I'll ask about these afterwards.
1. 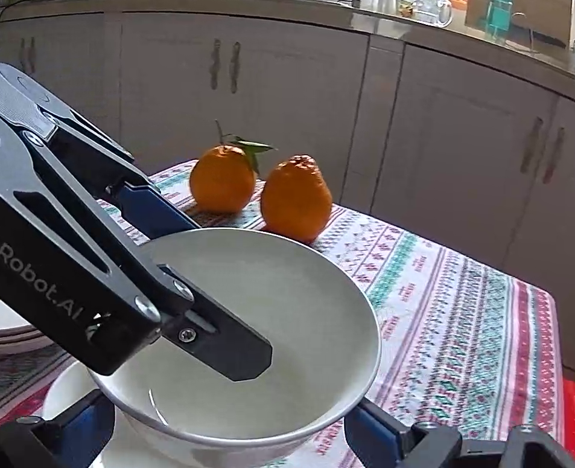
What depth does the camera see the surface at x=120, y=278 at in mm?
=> 89
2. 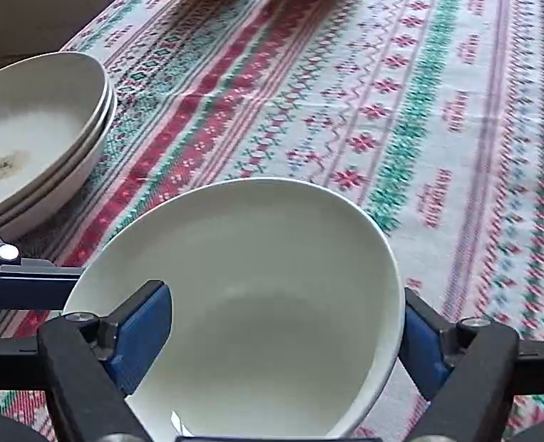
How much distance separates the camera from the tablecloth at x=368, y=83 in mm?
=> 334
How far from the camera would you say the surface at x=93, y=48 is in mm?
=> 453
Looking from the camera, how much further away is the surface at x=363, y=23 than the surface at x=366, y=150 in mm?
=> 94
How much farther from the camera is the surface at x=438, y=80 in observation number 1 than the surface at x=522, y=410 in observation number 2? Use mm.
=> 810
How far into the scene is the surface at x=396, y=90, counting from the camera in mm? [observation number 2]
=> 323
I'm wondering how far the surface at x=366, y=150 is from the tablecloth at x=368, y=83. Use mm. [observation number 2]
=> 67
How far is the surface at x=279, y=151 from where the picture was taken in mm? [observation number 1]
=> 1217
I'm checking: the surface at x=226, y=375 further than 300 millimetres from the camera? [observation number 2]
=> no
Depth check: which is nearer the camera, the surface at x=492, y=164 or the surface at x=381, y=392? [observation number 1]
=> surface at x=381, y=392
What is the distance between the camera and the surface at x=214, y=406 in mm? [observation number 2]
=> 157
